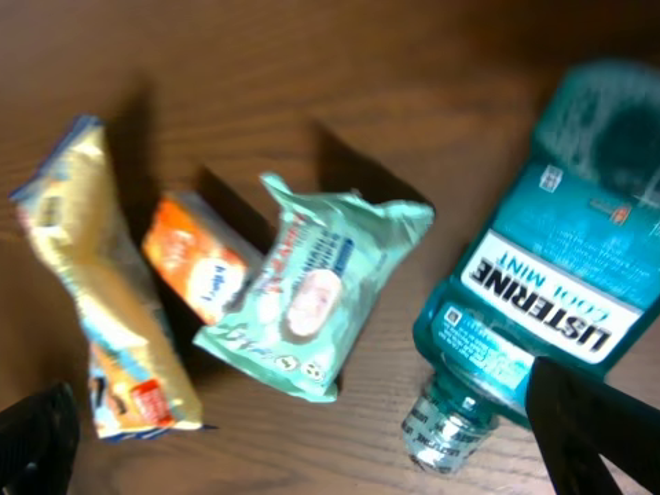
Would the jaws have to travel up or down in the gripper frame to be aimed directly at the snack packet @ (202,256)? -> Down.
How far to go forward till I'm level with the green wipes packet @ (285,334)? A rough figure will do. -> Approximately 11cm.
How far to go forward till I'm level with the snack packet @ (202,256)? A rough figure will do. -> Approximately 15cm.
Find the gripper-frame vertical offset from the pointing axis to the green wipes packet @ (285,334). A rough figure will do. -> Down: 6cm.
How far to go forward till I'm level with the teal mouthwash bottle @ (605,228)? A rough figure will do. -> Approximately 7cm.
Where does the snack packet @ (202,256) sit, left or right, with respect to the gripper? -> Left.
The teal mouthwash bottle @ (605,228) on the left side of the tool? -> No.
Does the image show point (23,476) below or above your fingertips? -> Below.
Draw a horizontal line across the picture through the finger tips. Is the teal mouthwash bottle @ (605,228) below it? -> No.
